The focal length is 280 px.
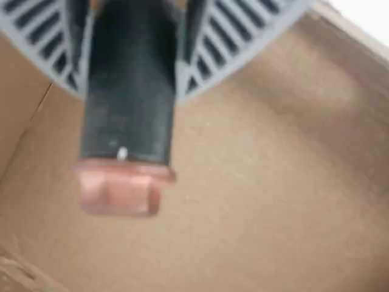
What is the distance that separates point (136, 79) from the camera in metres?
0.101
